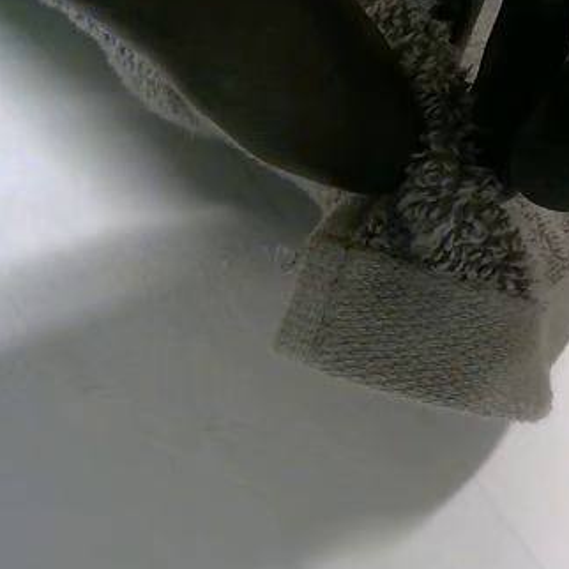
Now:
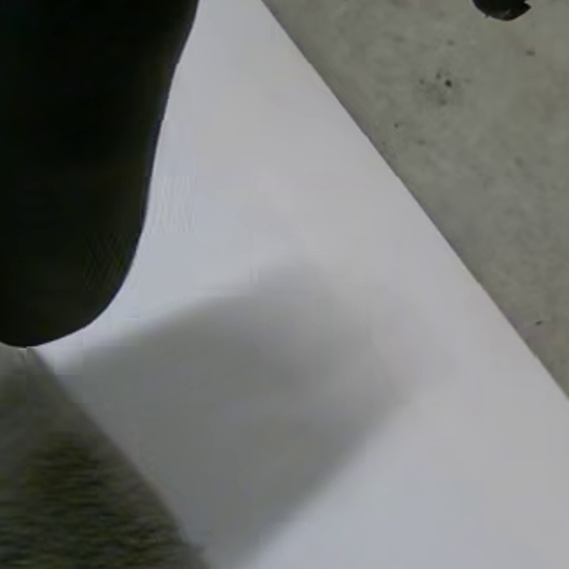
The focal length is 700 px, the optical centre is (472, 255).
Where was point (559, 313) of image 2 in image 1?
out of view
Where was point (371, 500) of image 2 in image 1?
out of view
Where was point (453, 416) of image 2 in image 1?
out of view
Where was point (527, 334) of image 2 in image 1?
out of view
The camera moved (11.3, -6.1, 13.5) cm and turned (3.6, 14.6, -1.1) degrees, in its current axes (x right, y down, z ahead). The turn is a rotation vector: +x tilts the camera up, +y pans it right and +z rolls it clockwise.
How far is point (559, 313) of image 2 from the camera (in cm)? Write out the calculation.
Match in image 1: out of view, so can't triangulate
Estimated depth ≈ 53.7 cm
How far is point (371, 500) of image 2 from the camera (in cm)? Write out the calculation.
Match in image 1: out of view, so can't triangulate
Estimated depth ≈ 29.8 cm
